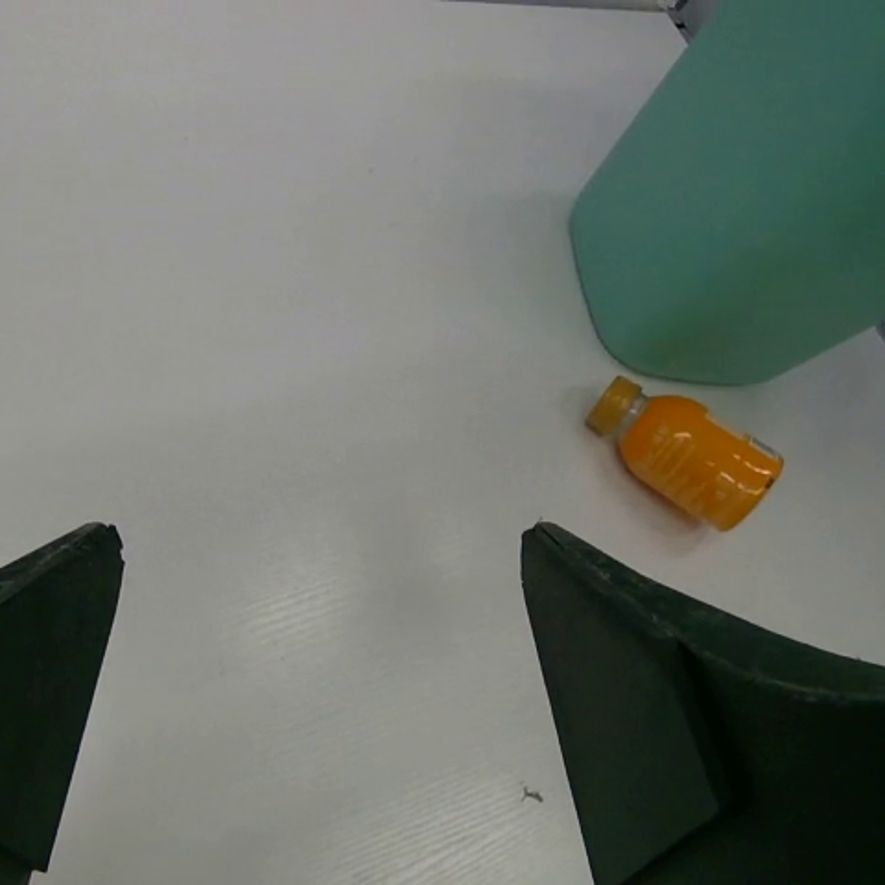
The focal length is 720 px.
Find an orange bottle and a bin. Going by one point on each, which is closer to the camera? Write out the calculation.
Orange bottle: at (688, 456), depth ≈ 45.6 cm
Bin: at (769, 203), depth ≈ 40.4 cm
Depths: 40.4 < 45.6
Closer: bin
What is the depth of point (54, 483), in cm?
38.0
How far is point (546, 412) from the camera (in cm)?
50.5
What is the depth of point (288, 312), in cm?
47.0
